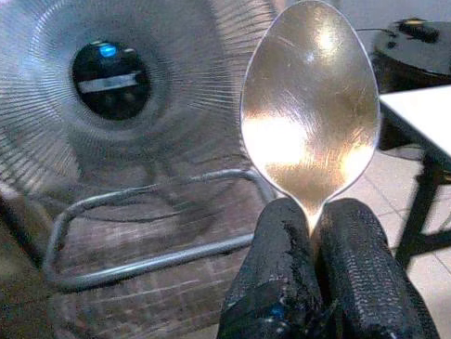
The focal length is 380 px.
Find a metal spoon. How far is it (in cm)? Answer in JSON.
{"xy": [309, 105], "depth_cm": 11.2}
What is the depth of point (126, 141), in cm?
51.7
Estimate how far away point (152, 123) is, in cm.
51.7
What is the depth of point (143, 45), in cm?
47.2
